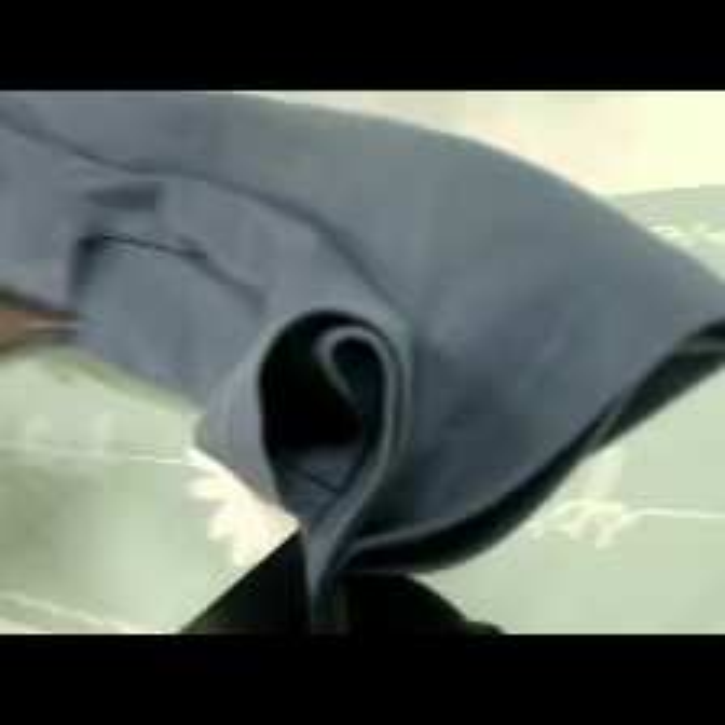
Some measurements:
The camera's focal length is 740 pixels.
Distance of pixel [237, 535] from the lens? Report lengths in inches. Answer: 17.4 in
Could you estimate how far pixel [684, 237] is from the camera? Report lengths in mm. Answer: 299 mm
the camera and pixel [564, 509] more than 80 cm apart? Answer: no
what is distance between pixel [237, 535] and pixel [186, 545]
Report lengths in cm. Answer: 4.3 cm
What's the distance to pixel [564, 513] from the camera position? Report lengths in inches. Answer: 13.3 in
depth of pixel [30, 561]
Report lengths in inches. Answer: 21.6 in
